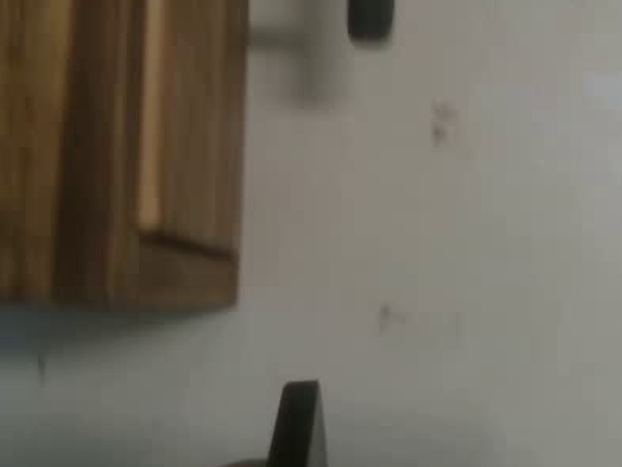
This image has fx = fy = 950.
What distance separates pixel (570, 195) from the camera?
345 millimetres
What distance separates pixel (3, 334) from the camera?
364 millimetres
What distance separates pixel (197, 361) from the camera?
355 millimetres
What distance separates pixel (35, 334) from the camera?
363 millimetres
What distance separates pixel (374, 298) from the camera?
350 millimetres
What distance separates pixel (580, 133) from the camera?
347 millimetres
